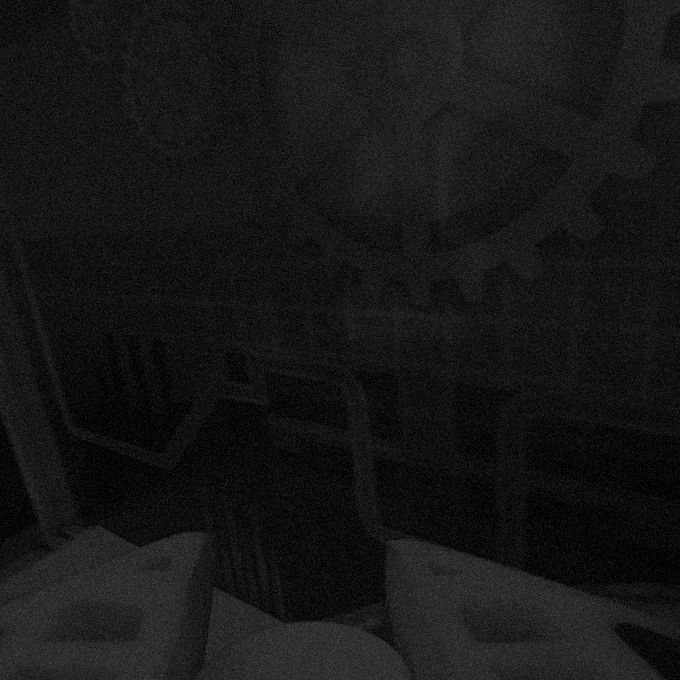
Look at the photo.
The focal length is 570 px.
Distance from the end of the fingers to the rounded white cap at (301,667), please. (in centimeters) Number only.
1.8

